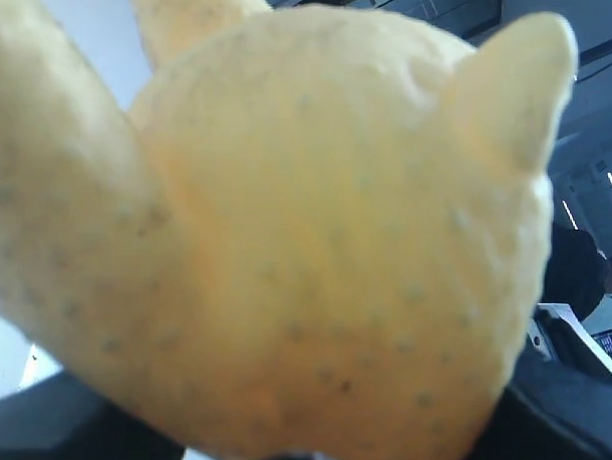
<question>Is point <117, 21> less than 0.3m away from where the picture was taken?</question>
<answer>Nope</answer>
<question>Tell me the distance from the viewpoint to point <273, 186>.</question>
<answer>It's about 6.4cm away.</answer>
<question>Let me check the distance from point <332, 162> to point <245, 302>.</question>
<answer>Looks like 2.2cm.</answer>
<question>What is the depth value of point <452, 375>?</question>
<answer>It's 6.7cm away.</answer>
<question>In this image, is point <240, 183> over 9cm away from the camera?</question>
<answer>Nope</answer>
